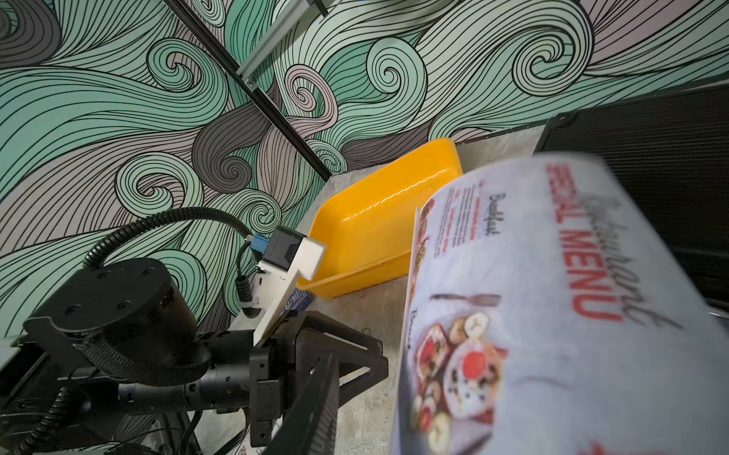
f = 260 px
(1) Tell me the horizontal and vertical moves to align the end effector with the curled pink menu @ column 552, row 307. Roughly is fine.
Solution: 4 centimetres to the right / 4 centimetres up
